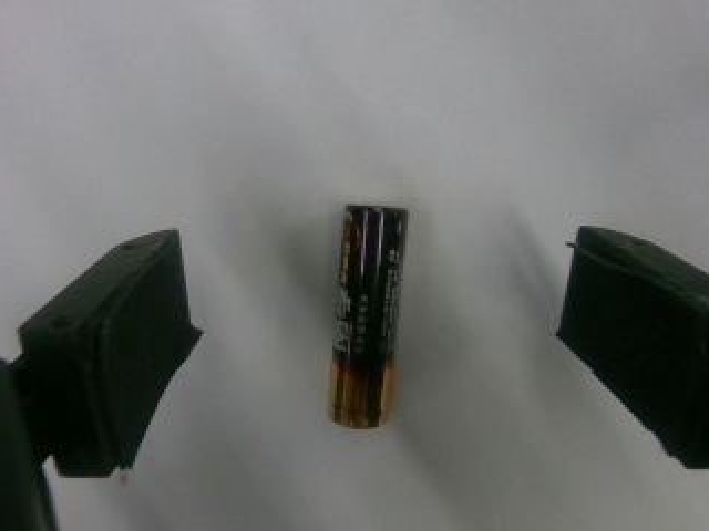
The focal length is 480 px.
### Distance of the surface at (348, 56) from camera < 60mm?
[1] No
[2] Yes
[1]

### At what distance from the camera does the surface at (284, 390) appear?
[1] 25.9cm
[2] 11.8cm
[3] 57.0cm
[2]

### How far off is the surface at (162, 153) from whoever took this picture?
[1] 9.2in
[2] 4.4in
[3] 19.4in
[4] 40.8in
[2]

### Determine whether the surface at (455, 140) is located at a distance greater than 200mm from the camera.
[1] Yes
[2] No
[2]

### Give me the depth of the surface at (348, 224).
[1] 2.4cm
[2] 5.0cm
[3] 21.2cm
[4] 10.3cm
[4]

